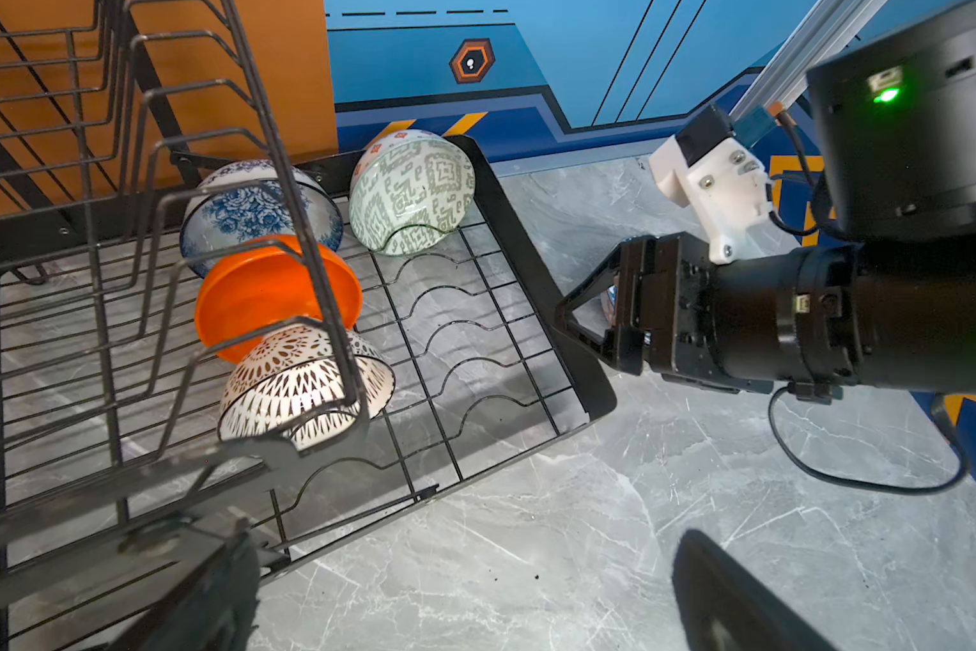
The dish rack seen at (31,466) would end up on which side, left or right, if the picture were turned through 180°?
Right.
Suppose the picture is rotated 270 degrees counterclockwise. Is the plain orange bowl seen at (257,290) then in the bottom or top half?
Top.
